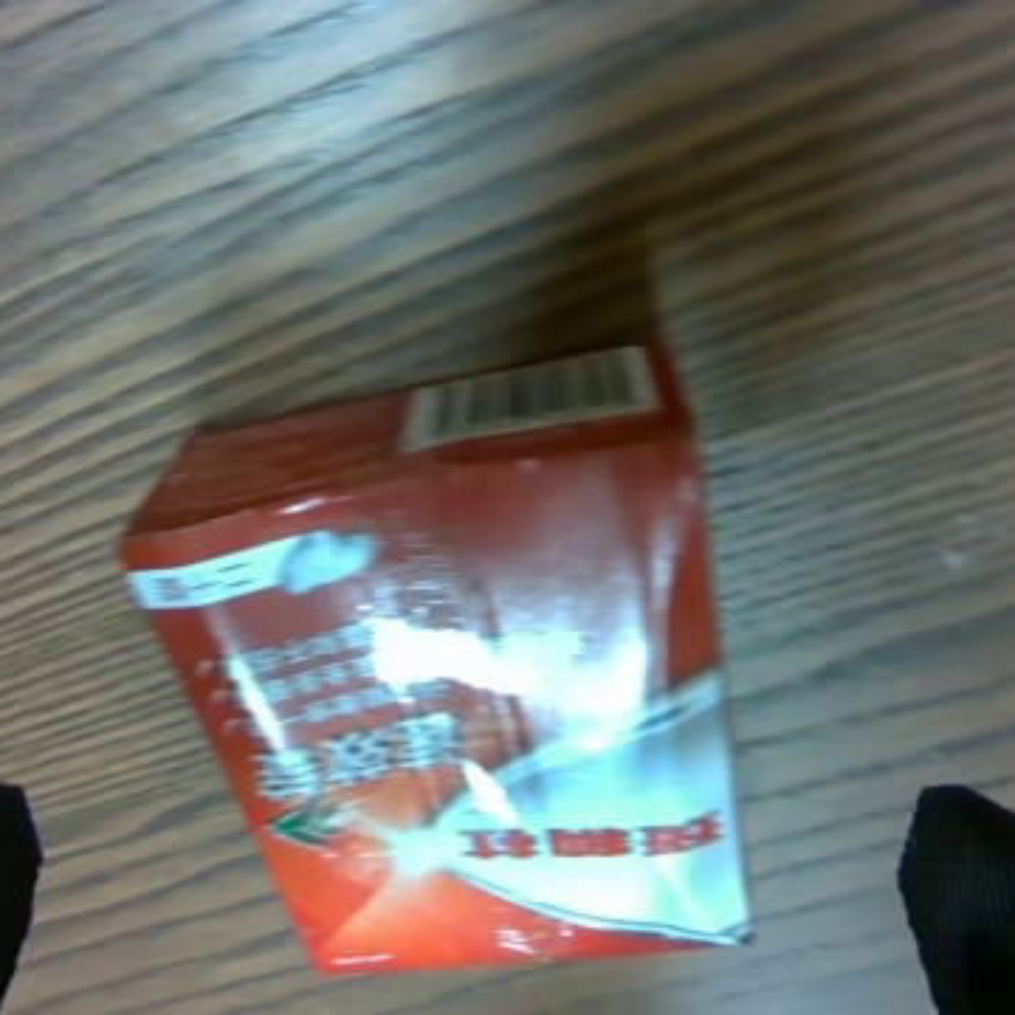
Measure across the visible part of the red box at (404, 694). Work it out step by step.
Actual span ~ 6.9 cm
Edges: (204, 730), (717, 639)
Span in pixels = sqrt((717 - 204)**2 + (730 - 639)**2) = 521 px
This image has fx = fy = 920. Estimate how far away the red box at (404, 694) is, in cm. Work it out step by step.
Depth = focal length * actual span / span in pixels = 920 * 6.9 / 521 = 12.2 cm
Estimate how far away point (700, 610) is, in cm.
11.1
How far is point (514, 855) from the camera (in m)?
0.132
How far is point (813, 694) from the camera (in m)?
0.153
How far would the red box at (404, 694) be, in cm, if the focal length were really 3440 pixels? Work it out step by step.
Depth = focal length * actual span / span in pixels = 3440 * 6.9 / 521 = 45.6 cm
